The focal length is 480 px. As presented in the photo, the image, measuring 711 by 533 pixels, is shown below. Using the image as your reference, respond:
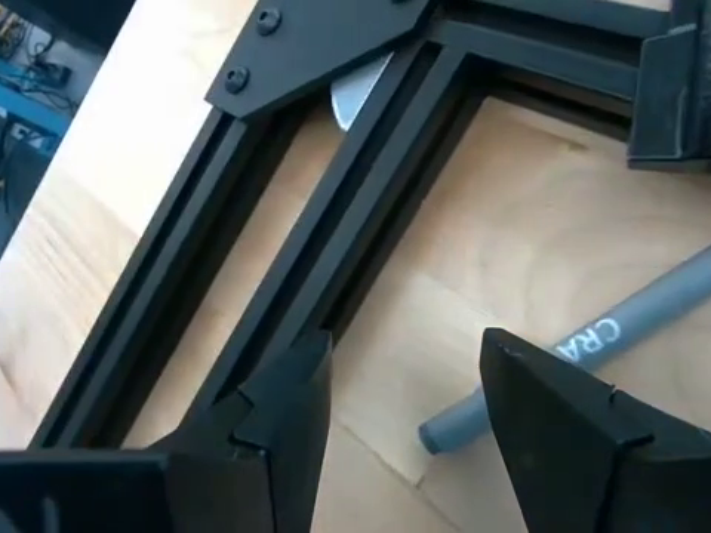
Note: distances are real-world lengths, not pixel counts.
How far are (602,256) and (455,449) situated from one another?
57 millimetres

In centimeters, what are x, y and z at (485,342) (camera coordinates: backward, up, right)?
(-10.1, -1.6, 2.8)

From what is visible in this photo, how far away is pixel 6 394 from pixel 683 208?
0.264 m

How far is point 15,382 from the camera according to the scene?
0.214 m

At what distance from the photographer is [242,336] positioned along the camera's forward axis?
12.9 centimetres

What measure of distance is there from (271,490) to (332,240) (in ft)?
0.217

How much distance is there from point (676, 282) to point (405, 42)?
0.085m

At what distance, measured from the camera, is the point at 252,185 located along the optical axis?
0.517ft

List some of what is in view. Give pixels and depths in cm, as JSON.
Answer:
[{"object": "grey crayon", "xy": [611, 336], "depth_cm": 10.3}]

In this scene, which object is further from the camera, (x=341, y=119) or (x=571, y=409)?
(x=341, y=119)

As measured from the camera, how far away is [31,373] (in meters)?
0.208

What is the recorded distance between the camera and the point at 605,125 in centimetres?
11.3

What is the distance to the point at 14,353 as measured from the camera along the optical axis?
21.9 cm

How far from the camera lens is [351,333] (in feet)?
0.448

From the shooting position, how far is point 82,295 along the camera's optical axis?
20.3 centimetres

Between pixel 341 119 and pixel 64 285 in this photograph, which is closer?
pixel 341 119

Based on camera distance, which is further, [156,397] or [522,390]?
[156,397]

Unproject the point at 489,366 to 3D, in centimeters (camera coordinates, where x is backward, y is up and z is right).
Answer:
(-9.8, -2.0, 2.8)
